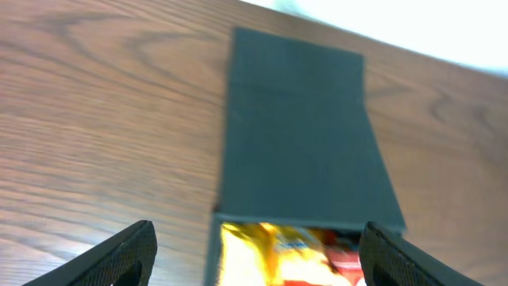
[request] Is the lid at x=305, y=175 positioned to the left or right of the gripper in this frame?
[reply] right
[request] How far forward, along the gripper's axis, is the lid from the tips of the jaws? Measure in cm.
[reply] 16.3
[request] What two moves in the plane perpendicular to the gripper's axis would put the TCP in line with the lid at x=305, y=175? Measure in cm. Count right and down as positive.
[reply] 5.4, 8.1
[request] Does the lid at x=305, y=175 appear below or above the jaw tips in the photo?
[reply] above
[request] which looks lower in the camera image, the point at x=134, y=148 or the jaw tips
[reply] the jaw tips
